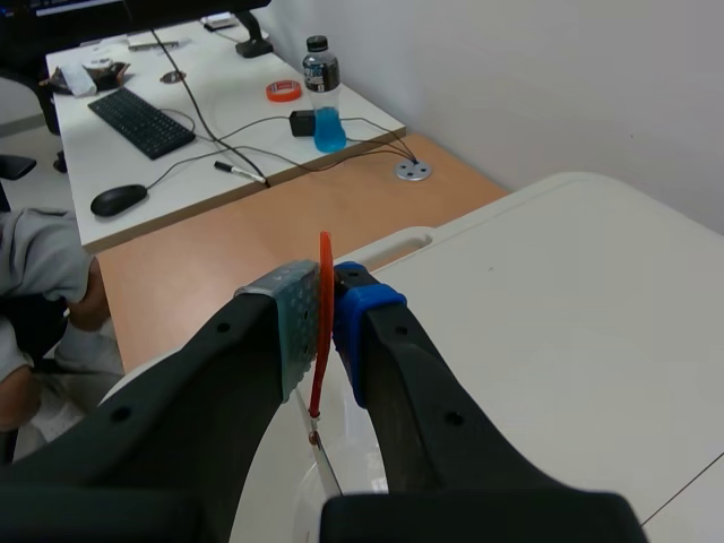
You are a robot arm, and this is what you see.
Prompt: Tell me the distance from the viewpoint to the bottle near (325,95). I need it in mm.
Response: around 879 mm

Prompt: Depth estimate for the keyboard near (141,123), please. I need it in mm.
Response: around 1075 mm

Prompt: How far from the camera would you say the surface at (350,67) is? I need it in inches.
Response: around 45.5 in

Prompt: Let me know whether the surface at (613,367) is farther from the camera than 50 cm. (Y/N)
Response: N

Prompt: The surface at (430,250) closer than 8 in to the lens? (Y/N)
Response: N

